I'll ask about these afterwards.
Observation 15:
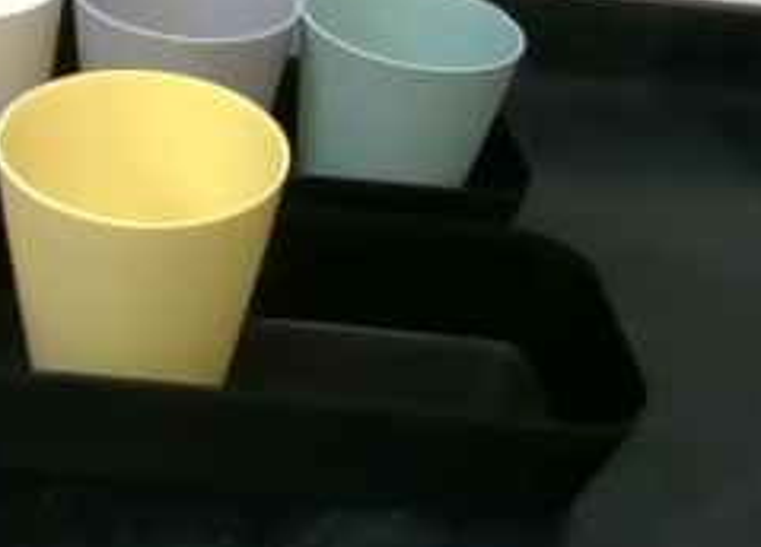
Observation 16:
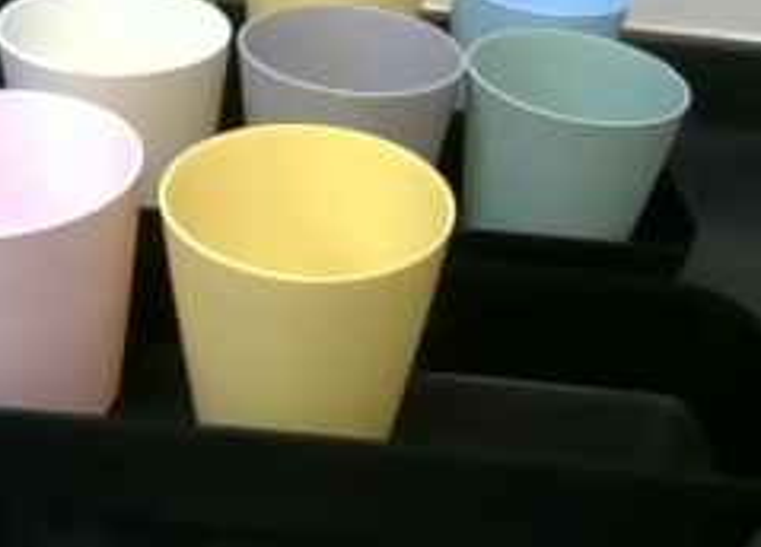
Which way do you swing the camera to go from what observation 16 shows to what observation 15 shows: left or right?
right
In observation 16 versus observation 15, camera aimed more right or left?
left
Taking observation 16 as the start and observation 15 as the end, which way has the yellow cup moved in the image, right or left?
left
